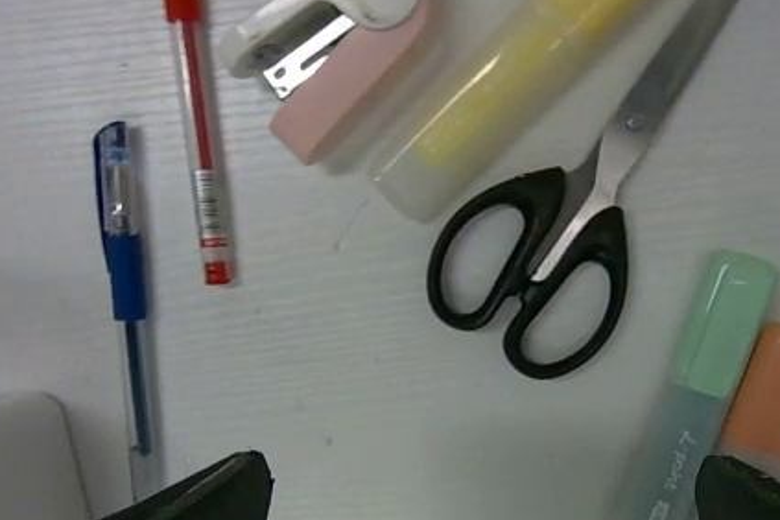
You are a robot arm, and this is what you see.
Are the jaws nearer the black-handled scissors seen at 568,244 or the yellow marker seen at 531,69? black-handled scissors
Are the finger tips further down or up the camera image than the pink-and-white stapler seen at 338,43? down
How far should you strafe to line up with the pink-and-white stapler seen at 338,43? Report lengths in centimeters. 4.1 left
